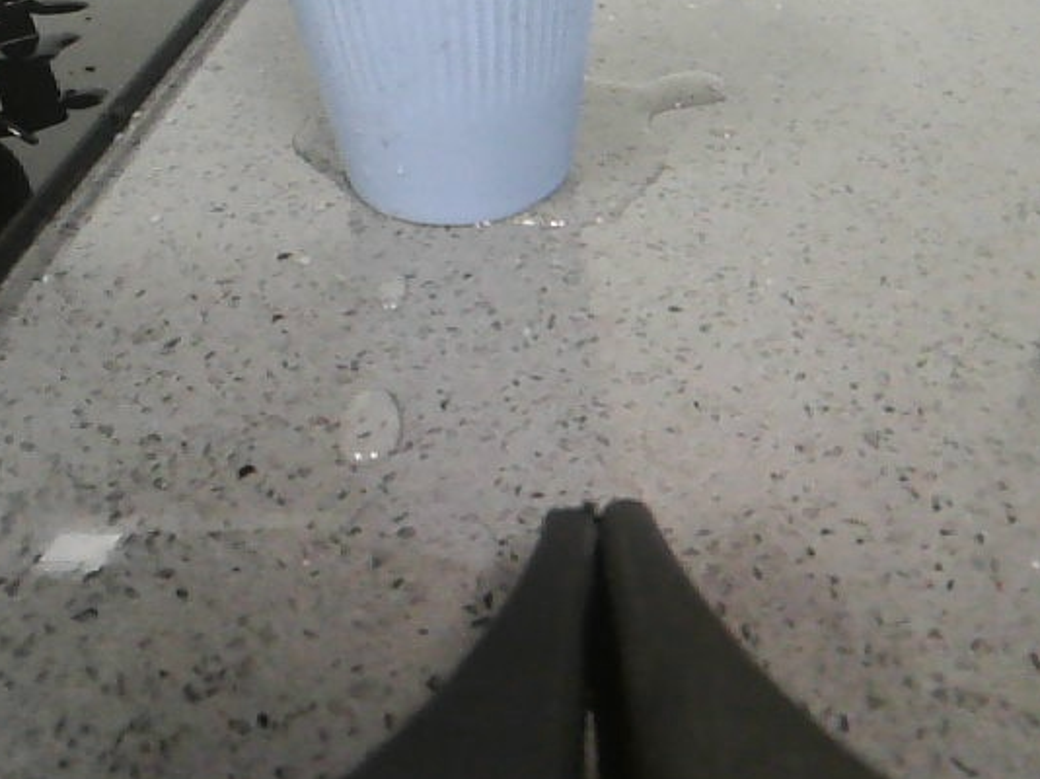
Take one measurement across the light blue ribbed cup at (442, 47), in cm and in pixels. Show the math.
Physical size ≈ 6.3 cm
Opposite edges: (304, 47), (589, 47)
Size in pixels = 589 − 304 = 285 px
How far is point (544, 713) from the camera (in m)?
0.07
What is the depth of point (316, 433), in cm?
17.8
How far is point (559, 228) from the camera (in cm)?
23.2
